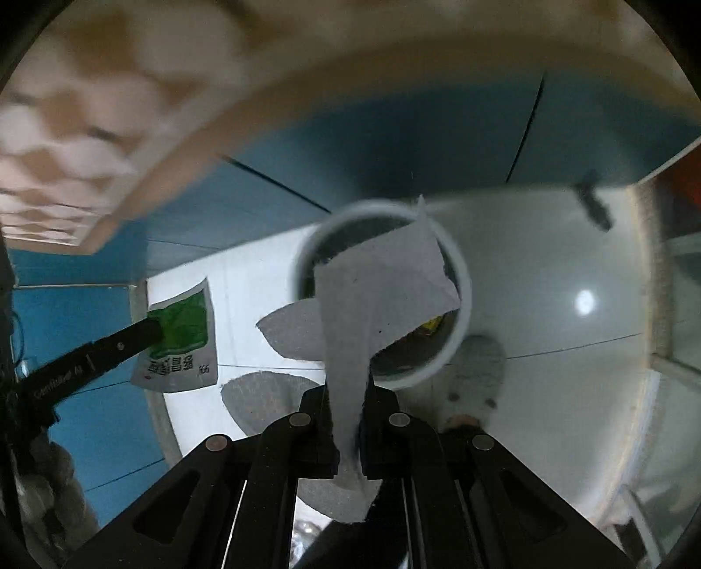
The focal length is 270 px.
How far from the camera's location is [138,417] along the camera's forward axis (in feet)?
2.776

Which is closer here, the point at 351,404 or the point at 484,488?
the point at 484,488

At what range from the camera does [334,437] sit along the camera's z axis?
0.078 meters

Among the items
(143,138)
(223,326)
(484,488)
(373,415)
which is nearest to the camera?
(484,488)

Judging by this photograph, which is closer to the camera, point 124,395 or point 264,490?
point 264,490

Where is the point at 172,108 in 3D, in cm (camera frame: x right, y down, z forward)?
(-9.0, -9.8, 9.3)

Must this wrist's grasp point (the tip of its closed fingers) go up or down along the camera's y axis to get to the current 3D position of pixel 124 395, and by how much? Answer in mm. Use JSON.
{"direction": "down", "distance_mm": 371}

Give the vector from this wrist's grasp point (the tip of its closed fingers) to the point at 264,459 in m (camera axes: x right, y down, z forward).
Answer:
(-0.022, 0.005, -0.070)

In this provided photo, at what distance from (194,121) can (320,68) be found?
0.246ft

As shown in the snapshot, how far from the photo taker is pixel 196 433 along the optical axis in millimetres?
822

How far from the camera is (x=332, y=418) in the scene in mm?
82

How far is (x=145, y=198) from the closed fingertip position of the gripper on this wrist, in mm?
245

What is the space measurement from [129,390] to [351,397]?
124.1 cm

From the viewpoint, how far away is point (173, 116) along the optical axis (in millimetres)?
99

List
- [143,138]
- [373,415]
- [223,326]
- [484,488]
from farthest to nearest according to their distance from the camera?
[223,326], [143,138], [373,415], [484,488]

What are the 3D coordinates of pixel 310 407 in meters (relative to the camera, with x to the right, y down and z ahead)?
(-0.012, 0.037, 0.087)

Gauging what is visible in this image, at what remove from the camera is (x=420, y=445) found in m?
0.064

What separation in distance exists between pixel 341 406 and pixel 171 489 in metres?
0.060

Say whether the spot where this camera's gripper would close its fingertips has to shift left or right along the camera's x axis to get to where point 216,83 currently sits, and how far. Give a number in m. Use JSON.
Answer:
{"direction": "left", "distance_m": 0.062}

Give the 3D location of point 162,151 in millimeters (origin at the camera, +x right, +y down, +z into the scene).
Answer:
(-120, -96, 128)

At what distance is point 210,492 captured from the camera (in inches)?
1.87

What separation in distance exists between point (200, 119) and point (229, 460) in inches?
6.34

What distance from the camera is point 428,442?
65 mm

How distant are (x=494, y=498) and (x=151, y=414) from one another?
134.5 centimetres

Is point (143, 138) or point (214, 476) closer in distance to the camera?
point (214, 476)

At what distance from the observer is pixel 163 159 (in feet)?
0.461

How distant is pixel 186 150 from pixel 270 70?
90 mm
